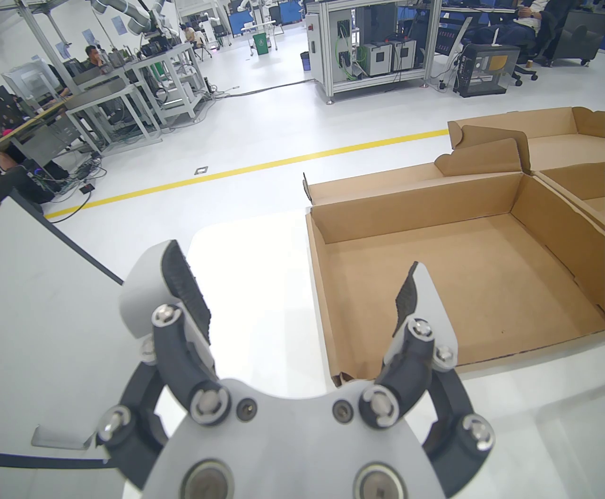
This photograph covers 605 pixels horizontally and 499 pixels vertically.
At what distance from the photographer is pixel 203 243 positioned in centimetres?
42.3

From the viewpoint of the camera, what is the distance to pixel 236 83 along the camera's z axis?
4015mm

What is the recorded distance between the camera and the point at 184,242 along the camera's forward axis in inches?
62.94

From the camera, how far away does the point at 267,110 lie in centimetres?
292.3

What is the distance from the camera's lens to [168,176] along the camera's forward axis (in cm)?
227.7

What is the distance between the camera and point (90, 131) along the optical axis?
3232 millimetres

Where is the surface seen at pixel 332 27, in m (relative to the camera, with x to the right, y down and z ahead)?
(0.388, -2.311, 2.183)

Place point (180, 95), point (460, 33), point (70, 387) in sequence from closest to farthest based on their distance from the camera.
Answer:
1. point (70, 387)
2. point (460, 33)
3. point (180, 95)

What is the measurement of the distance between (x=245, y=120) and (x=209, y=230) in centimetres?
294.8

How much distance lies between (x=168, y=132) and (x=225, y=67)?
289.5 cm

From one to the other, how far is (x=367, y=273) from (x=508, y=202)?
0.811 ft

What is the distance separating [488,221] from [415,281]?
339mm

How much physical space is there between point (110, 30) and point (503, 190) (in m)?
6.922

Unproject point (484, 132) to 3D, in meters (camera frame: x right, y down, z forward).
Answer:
(0.337, -0.215, 0.379)

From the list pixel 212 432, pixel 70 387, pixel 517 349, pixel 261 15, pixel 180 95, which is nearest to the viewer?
pixel 212 432

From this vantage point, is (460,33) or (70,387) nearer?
(70,387)

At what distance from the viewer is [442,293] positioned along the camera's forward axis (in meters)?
0.276

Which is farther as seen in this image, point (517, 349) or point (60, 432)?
point (60, 432)

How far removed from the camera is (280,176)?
6.228 ft

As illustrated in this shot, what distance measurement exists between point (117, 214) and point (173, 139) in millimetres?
1480

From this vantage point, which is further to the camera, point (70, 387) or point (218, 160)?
point (218, 160)

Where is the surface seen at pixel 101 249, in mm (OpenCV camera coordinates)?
(-1531, -28, 1724)

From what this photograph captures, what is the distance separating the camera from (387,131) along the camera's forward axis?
6.740ft
